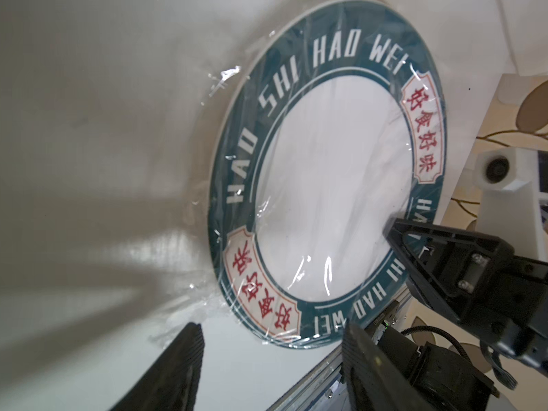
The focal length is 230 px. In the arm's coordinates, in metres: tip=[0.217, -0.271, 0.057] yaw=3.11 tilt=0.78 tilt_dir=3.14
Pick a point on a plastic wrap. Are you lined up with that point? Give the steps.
Plastic wrap: at (328, 160)
Going straight down, the gripper lands at: (226, 287)
Error right in the picture ≈ 0.069 m
Error up in the picture ≈ 0.050 m
Picture right, in the arm's axes = (cos(yaw), sin(yaw)) = (cos(3.11), sin(3.11)) = (-1.000, 0.032)
Picture up, in the arm's axes = (-sin(yaw), cos(yaw)) = (-0.032, -1.000)
Move = error right × picture right + error up × picture up = 0.069 × (-1.000, 0.032) + 0.050 × (-0.032, -1.000) = (-0.071, -0.048) m
Goal = tip + move = (0.217, -0.271) + (-0.071, -0.048) = (0.146, -0.319) m
Length of the move = √((-0.071)² + (-0.048)²) = 0.086 m
Lined up (within 0.02 m)? 0.086 ≥ 0.02, so no
